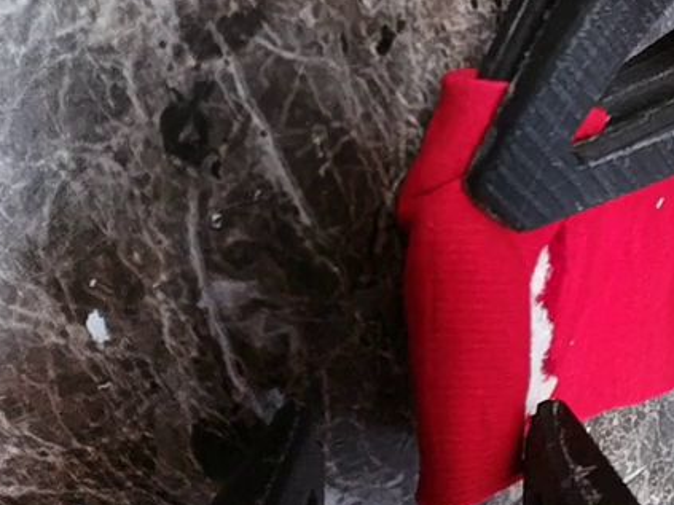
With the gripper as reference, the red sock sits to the right.
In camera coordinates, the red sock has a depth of 0.126m.
